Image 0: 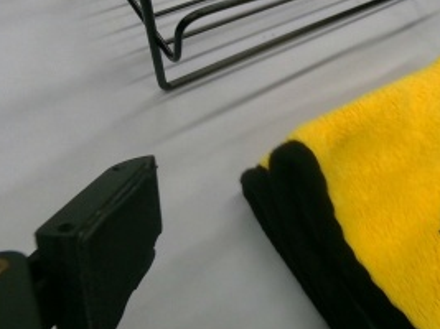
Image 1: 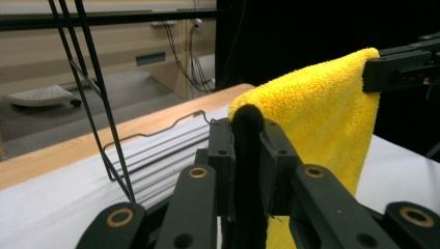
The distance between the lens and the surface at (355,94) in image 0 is 19.7 cm.
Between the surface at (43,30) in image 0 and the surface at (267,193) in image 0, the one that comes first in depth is the surface at (267,193) in image 0.
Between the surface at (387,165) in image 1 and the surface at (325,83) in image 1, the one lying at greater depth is the surface at (387,165) in image 1.
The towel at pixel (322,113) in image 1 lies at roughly 13.5 cm from the camera.
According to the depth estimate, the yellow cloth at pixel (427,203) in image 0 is 15.1 cm from the camera.
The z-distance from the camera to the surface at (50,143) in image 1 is 129.0 cm.
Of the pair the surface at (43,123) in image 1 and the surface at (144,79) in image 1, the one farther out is the surface at (144,79) in image 1.
